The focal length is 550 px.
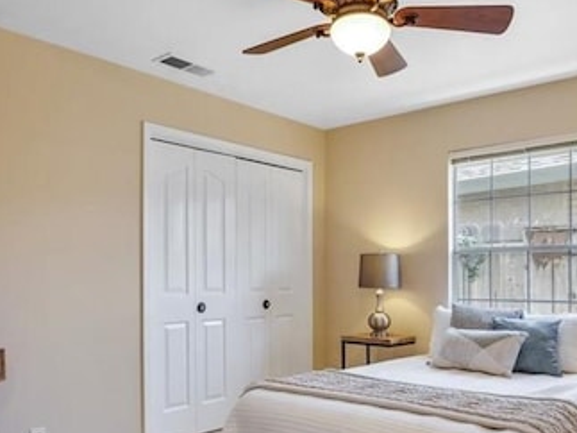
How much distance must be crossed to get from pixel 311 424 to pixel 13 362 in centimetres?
177

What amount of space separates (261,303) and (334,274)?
2.75 ft

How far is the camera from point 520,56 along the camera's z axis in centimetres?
346

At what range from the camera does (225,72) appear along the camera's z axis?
3.92 m

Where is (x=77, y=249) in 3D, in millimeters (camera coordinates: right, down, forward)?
(-1271, 216, 3500)

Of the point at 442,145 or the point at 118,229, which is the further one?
the point at 442,145

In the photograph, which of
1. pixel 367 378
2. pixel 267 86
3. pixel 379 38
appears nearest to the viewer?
pixel 379 38

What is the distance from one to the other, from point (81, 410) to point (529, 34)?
11.3 ft

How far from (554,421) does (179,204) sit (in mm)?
2871

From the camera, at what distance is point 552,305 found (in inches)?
148

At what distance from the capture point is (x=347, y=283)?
498cm

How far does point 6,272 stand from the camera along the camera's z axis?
10.4ft

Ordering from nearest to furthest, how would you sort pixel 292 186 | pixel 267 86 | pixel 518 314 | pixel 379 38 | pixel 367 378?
pixel 379 38 < pixel 367 378 < pixel 518 314 < pixel 267 86 < pixel 292 186

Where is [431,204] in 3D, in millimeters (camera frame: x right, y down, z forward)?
(1169, -87, 4451)

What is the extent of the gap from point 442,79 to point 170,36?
1820 mm

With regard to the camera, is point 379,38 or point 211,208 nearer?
point 379,38

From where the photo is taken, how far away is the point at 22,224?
3283mm

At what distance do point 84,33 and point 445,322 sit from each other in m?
2.89

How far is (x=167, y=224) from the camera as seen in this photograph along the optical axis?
4.00m

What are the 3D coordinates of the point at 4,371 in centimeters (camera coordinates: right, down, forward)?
(-141, 78, 282)

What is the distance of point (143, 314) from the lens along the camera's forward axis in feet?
12.3

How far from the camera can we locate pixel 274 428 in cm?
262

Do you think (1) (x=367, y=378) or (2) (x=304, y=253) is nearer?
(1) (x=367, y=378)
